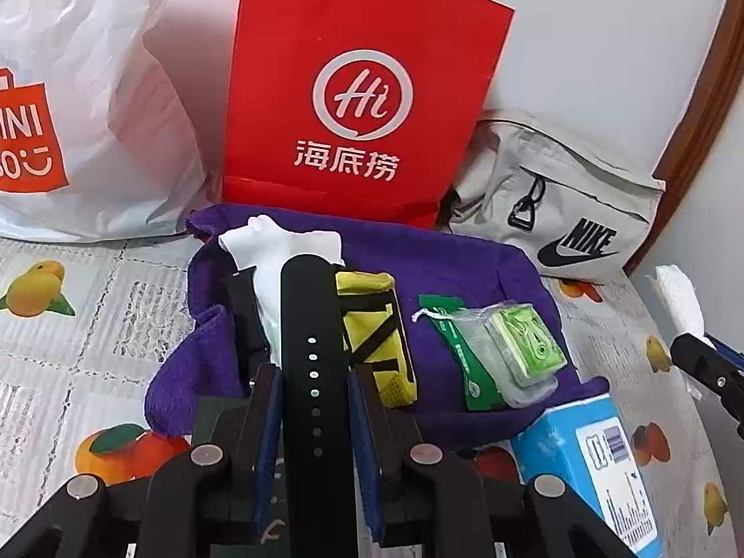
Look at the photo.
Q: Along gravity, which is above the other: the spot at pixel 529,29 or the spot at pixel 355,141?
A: the spot at pixel 529,29
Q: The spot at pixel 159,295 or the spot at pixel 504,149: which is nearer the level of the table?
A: the spot at pixel 159,295
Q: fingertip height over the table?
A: approximately 0.150 m
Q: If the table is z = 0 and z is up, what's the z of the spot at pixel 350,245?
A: approximately 0.019 m
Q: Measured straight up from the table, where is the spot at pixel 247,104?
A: approximately 0.127 m
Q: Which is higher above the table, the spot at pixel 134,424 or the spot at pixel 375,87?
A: the spot at pixel 375,87
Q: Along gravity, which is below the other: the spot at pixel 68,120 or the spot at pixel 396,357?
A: the spot at pixel 396,357
